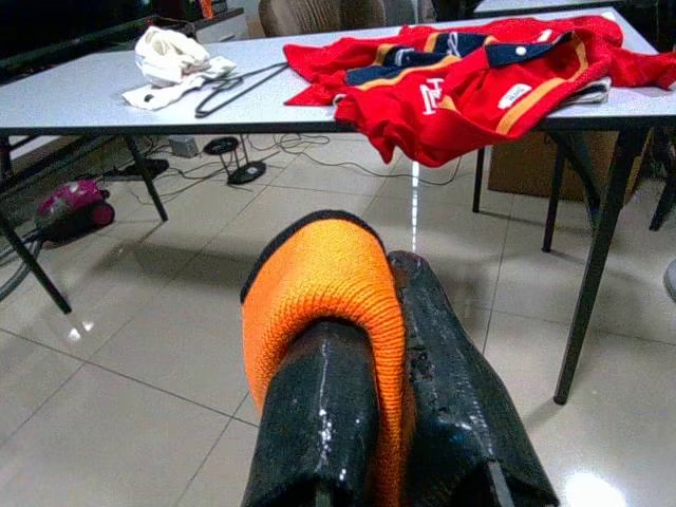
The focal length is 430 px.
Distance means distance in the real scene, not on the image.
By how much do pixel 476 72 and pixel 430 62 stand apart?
0.318 feet

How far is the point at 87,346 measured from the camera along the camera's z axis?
4.105 ft

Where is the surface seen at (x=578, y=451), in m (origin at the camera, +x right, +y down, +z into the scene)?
(0.472, 0.399, 0.838)

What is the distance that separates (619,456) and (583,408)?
0.336 ft

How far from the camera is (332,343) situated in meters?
0.062

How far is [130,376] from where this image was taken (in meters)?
1.143

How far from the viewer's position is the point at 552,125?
1.867ft

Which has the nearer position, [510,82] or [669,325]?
[510,82]

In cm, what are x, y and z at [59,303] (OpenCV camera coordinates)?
(-90.2, 17.6, 137.0)

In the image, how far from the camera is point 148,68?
0.910 metres

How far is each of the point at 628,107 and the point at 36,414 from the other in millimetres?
1423

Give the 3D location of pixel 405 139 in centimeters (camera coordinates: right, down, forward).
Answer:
(9.4, -15.6, 60.7)

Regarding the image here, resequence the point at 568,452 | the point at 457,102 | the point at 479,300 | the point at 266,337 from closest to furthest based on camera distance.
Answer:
the point at 266,337
the point at 457,102
the point at 568,452
the point at 479,300

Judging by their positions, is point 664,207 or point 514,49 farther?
point 664,207

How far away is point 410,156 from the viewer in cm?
63.1

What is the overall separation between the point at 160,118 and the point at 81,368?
796mm

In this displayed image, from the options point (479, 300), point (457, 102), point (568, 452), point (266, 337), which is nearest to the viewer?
point (266, 337)

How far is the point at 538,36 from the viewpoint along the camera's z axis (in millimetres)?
662

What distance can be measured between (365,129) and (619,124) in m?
0.329

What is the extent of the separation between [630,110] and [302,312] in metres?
0.641

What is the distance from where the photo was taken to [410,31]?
3.049 feet

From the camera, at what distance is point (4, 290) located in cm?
150.8
